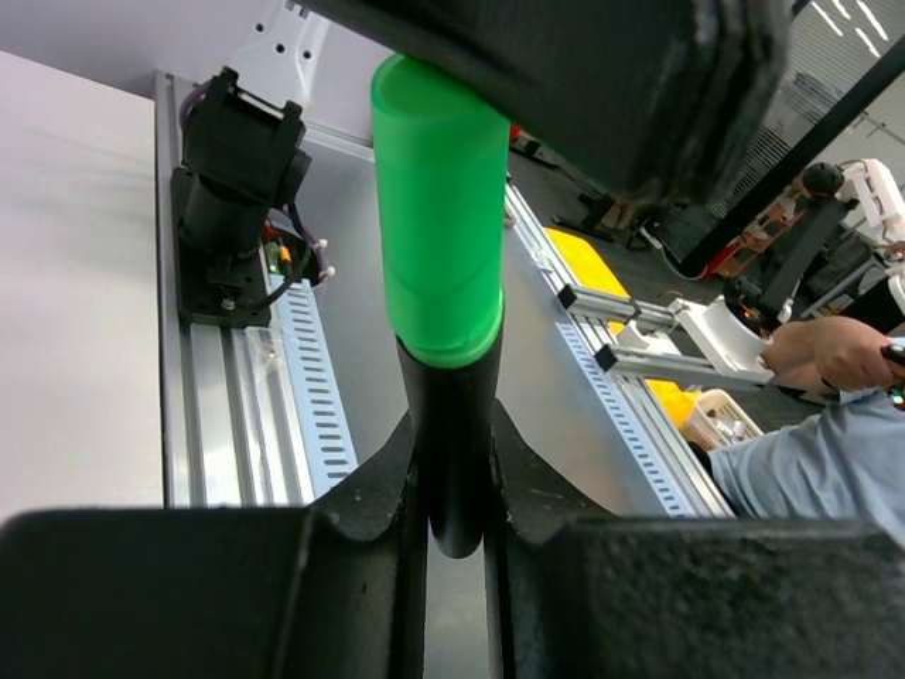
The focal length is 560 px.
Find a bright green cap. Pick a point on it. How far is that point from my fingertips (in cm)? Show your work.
Where the fingertips would meet: pixel (454, 411), depth ≈ 14.9 cm
Bright green cap: pixel (441, 140), depth ≈ 5.6 cm
Forward = object depth − fingertip depth = 5.6 − 14.9 = -9.3 cm
Right of the fingertips ≈ 0.0 cm
Down from the fingertips ≈ -3.9 cm
Straight-line distance = √(forward² + right² + down²) = √((-9.3)² + 0.0² + (-3.9)²) = 10.1 cm
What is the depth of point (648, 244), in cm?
419.1
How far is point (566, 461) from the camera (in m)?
0.557
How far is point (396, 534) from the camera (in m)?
0.068
